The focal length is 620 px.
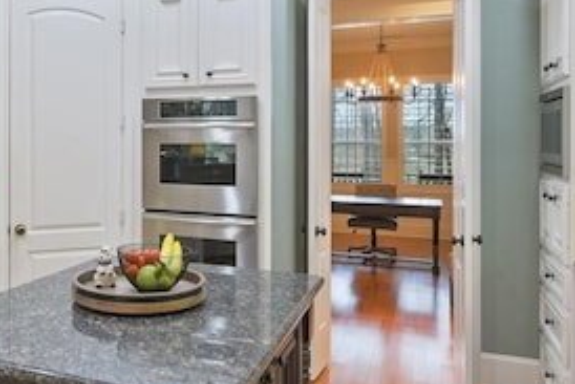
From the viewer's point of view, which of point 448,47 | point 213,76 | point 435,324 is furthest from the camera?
point 448,47

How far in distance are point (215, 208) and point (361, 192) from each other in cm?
547

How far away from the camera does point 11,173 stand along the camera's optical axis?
3366 millimetres

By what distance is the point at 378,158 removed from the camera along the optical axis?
9.44 metres

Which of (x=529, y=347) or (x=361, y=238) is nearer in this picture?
(x=529, y=347)

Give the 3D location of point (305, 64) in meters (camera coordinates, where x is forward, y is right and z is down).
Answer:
(4.00, 0.09, -0.82)

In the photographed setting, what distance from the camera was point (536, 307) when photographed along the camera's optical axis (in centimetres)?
406

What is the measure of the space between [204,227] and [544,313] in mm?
1921

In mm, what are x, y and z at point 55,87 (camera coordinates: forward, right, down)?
(3469, -1377, -625)

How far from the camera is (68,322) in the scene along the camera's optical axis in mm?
1787

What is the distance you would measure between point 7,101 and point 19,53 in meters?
0.29

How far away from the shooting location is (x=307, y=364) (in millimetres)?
2534

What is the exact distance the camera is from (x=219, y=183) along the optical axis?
3626 mm

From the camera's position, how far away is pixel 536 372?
4.05m

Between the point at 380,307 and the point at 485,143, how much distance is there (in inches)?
86.7

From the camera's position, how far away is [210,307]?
203 centimetres

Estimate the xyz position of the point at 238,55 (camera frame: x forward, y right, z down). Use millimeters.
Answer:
(3542, -292, -787)

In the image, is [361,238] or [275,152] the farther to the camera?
[361,238]

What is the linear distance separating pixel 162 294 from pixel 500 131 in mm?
2743

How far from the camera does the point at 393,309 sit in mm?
5739

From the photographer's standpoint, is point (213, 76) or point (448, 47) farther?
point (448, 47)

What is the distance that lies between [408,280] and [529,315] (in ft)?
9.67

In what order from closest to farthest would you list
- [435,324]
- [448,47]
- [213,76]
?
[213,76]
[435,324]
[448,47]
